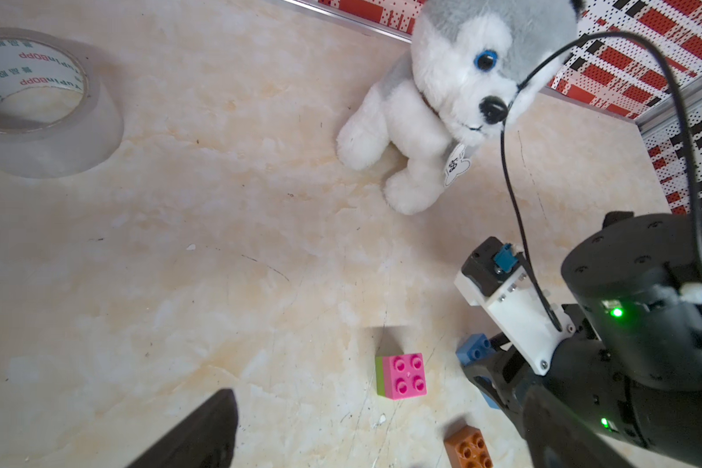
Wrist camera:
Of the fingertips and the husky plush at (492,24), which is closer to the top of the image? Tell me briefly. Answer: The husky plush at (492,24) is closer to the top edge than the fingertips.
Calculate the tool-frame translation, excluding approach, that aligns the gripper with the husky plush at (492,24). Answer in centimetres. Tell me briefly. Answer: The gripper should go 7.2 cm right and 11.5 cm up.
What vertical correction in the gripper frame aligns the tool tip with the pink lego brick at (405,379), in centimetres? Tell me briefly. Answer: Move the gripper 12.5 cm down.
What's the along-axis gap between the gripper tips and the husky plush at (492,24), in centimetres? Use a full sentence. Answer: The gripper's remaining advance to be level with the husky plush at (492,24) is 16.1 cm.
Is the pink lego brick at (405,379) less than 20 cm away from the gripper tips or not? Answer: yes
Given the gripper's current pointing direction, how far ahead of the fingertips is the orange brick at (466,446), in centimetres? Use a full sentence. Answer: Counting only the direction the gripper points, the orange brick at (466,446) is ahead of the jaw tips by 9.4 cm.
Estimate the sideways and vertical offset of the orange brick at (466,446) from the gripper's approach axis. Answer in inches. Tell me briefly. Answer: Move 3.1 in right and 7.4 in down.
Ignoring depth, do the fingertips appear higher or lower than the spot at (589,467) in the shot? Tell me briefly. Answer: The fingertips are higher in the shot.
